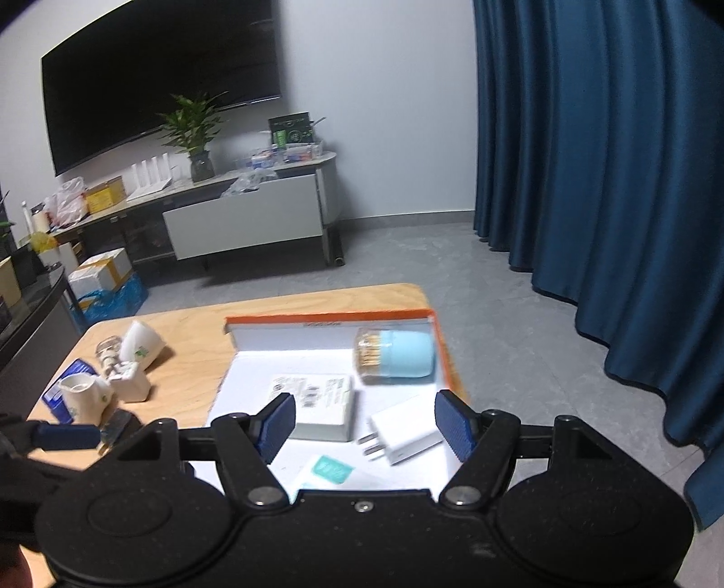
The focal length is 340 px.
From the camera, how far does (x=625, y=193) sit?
0.598m

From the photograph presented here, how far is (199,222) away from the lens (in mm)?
1045

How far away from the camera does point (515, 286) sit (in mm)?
1112

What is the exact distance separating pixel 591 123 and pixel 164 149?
65.34 inches

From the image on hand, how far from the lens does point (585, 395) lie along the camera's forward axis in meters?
0.684

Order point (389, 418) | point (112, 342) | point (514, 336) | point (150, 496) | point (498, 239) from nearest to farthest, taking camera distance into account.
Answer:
point (150, 496), point (389, 418), point (112, 342), point (514, 336), point (498, 239)

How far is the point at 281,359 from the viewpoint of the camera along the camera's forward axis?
33.9cm

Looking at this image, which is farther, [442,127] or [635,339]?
[442,127]

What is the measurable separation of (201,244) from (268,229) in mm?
262

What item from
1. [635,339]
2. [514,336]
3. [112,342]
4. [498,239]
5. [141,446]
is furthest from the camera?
[498,239]

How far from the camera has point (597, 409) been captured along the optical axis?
2.115ft

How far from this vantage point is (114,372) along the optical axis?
28.0 centimetres

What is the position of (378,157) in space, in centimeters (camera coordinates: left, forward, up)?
(-6.2, 140.6, 73.3)

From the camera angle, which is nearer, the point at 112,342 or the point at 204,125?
the point at 112,342

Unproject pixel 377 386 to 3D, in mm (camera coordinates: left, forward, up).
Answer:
(-11, 297, -60)

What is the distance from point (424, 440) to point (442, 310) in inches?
32.39

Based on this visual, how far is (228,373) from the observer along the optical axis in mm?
330

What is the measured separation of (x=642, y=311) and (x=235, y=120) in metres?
1.624

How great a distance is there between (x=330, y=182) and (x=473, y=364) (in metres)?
0.836

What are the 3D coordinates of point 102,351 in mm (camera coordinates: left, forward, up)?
(335, 333, -41)

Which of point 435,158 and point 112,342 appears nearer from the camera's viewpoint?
point 112,342

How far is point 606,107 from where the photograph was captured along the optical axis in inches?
23.10

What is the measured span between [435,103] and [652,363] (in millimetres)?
1314
